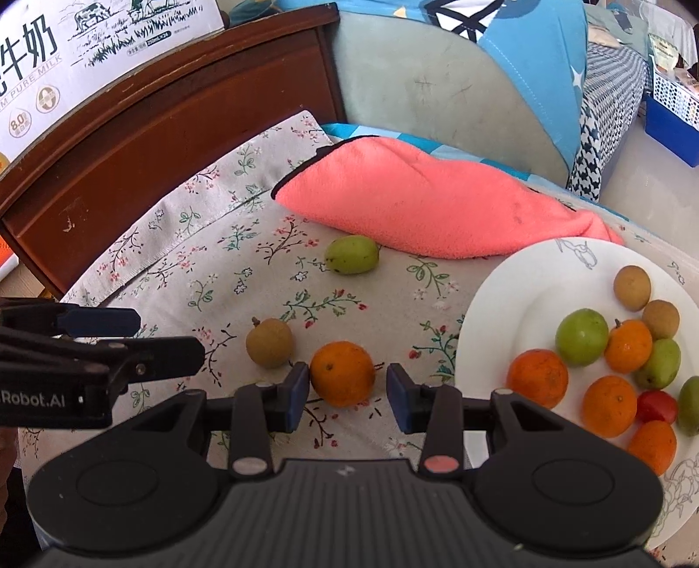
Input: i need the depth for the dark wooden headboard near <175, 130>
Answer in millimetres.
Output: 280 mm
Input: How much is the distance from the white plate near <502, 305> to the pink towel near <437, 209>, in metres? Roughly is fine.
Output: 0.09 m
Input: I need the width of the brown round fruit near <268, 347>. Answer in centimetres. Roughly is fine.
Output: 3 cm
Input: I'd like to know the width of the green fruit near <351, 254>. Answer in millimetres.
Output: 37 mm
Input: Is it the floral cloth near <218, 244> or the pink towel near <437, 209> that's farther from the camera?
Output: The floral cloth
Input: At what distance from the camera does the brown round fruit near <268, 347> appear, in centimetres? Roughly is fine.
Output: 18 cm
